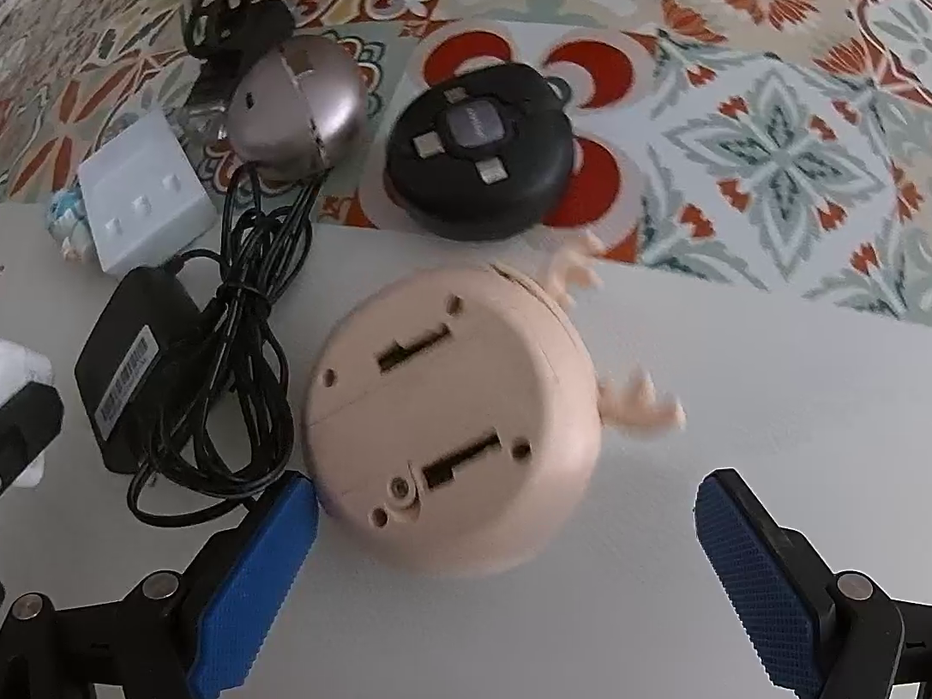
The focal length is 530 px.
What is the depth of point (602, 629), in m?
0.119
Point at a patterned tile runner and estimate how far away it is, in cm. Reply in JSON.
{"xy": [808, 105], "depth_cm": 15.5}
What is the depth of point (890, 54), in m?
0.158
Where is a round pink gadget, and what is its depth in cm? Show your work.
Pixel: (455, 402)
Endpoints: (319, 494), (588, 355)
Size in the image = √((588 - 319)² + (494 - 355)²) = 303 px
Physical size ≈ 6.5 cm
Distance = focal length × physical size / size in the image = 530 × 6.5 / 303 = 11.4 cm
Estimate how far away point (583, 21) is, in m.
0.176
